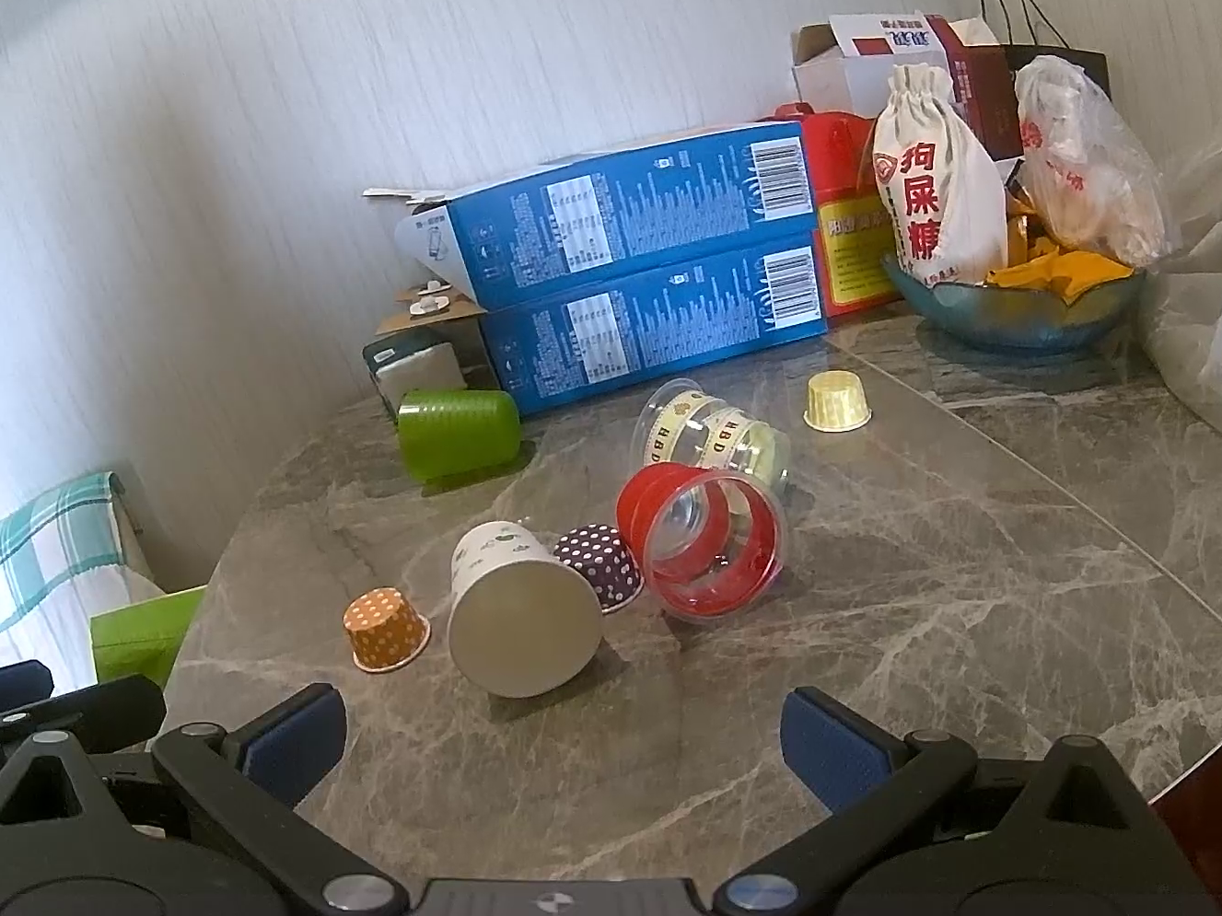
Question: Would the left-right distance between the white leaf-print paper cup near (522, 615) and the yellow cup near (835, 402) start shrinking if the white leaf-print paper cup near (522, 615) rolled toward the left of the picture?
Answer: no

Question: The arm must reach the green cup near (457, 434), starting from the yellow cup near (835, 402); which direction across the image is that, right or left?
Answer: left

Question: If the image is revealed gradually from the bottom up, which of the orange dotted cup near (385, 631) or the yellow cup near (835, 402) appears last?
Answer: the yellow cup

